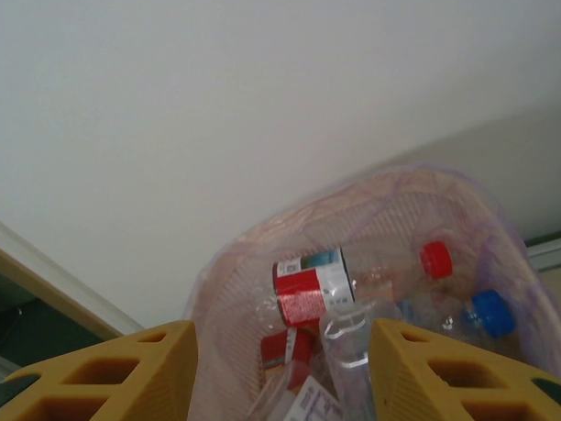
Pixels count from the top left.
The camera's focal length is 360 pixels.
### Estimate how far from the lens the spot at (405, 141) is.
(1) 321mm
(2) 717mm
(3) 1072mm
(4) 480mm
4

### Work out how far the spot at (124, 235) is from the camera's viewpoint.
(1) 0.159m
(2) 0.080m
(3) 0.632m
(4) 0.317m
3

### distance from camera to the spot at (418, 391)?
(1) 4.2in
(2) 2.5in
2

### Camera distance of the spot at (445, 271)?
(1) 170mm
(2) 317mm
2

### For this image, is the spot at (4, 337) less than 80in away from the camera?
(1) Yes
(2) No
2

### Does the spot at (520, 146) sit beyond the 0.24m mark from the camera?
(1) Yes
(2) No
1

